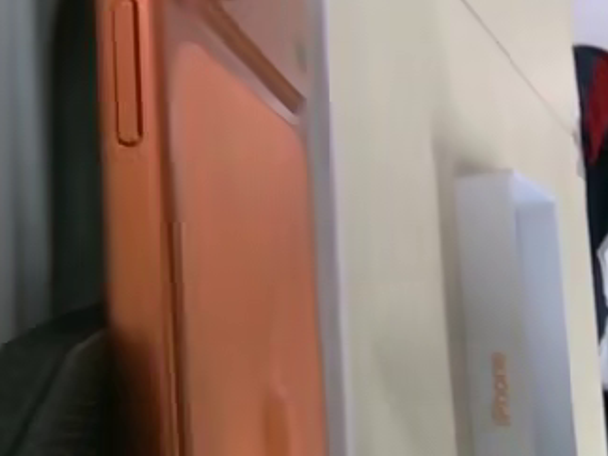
Estimate how far from the lens the spot at pixel column 34, row 441 is. Round it. Say it as you would aloud.
=> Six centimetres.
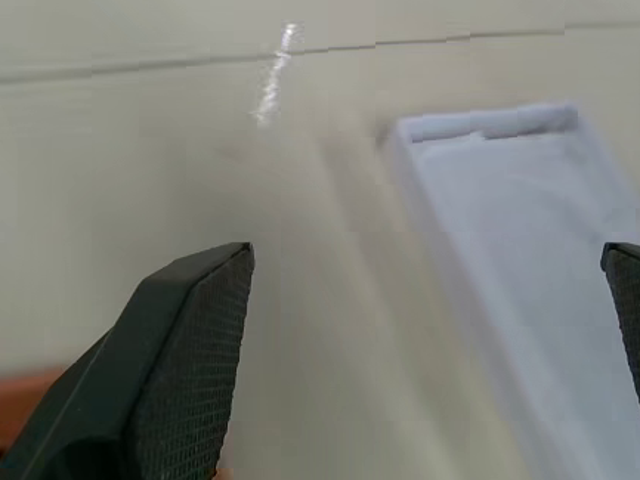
Estimate how far from the lens the spot at pixel column 172, row 452 is. Round it. Say it as you would aloud.
=> Seven centimetres.
